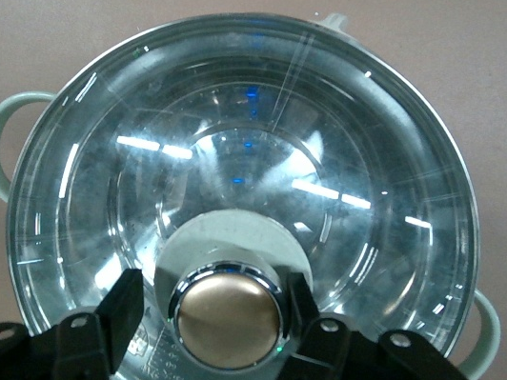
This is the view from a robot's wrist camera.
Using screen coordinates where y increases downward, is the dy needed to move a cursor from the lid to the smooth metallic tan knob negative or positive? positive
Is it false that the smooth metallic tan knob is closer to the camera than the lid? no
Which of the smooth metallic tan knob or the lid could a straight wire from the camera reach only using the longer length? the lid
